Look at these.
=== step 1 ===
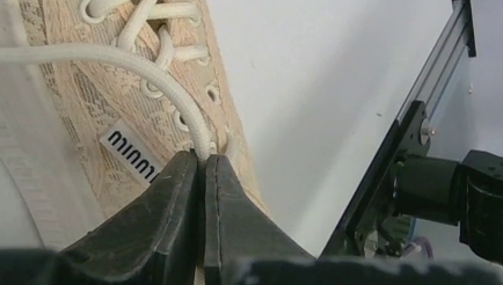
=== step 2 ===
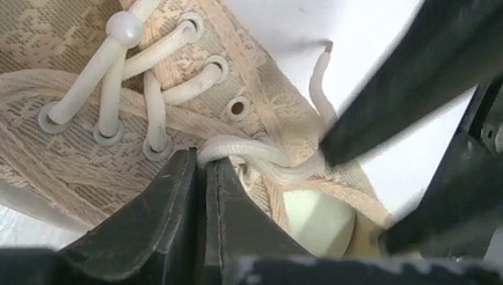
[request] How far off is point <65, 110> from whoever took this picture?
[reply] 12.5 cm.
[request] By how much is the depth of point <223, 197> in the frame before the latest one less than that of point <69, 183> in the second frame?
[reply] 2.9 cm.
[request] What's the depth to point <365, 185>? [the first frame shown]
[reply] 47.5 cm.
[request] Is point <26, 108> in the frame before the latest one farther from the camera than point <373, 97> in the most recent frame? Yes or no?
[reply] Yes.
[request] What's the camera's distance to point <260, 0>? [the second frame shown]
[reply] 22.3 cm.
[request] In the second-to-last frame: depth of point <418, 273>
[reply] 3.5 cm.
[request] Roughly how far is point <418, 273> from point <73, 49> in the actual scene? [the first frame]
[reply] 12.2 cm.
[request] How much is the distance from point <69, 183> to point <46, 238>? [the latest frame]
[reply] 6.5 cm.
